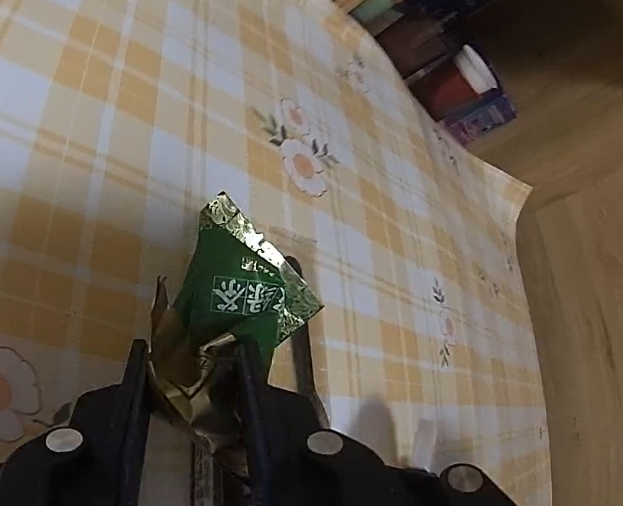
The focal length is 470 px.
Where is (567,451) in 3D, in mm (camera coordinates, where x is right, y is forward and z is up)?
(415, 606, -299)

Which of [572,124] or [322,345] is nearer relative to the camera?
[322,345]

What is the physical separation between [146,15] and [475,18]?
77.3 cm

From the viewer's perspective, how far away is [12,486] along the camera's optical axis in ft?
0.175

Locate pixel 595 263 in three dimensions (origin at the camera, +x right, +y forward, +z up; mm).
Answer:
(473, 670, -22)

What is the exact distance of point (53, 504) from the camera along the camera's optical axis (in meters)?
0.055

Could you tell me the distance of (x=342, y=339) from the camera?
0.248 metres

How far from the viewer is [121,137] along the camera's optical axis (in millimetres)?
178

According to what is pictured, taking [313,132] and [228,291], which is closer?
[228,291]

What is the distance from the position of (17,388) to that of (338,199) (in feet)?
0.723

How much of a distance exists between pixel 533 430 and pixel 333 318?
0.415 meters

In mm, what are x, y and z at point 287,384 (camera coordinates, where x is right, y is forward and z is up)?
(-9, 204, -58)

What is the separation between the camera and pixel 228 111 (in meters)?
0.242

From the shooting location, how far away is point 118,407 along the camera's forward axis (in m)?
0.081

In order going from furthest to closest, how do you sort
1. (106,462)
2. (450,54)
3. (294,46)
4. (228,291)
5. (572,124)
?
(572,124) > (450,54) > (294,46) > (228,291) > (106,462)

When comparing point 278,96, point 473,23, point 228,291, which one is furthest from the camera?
point 473,23

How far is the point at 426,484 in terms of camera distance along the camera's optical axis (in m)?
0.072

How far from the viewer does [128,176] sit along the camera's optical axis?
0.174m

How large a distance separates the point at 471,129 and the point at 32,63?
68.5 cm

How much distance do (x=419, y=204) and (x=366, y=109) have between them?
93 mm

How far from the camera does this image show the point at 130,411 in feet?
0.263

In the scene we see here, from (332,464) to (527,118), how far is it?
75.3cm

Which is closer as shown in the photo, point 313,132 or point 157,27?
point 157,27
